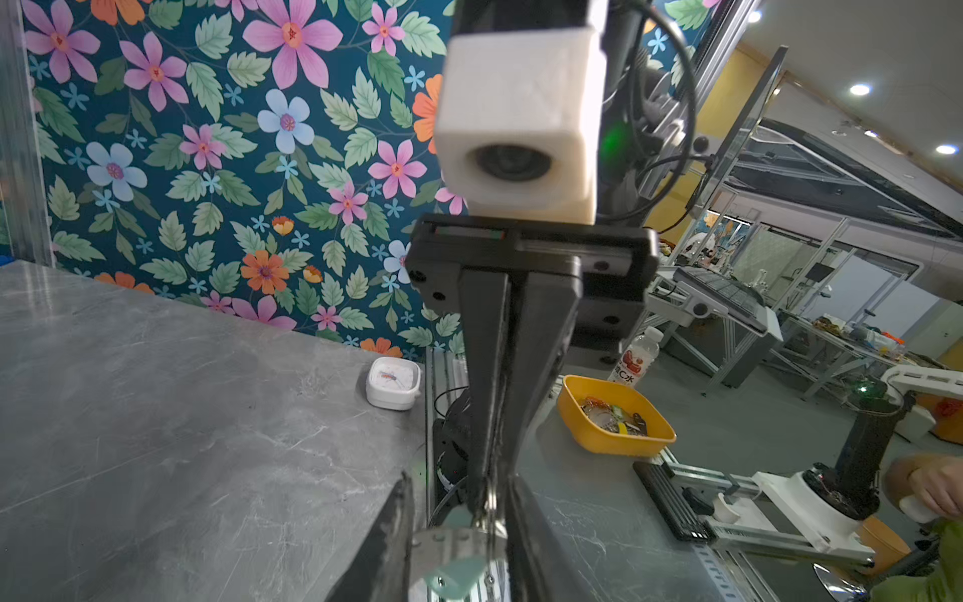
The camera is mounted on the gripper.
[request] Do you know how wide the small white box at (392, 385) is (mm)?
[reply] About 92 mm, judging by the image.
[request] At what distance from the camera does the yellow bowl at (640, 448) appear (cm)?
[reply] The camera is 68.3 cm from the yellow bowl at (640, 448).
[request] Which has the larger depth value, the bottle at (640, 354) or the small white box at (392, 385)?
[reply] I'd go with the bottle.
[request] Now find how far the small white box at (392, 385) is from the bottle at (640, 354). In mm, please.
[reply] It comes to 625 mm.
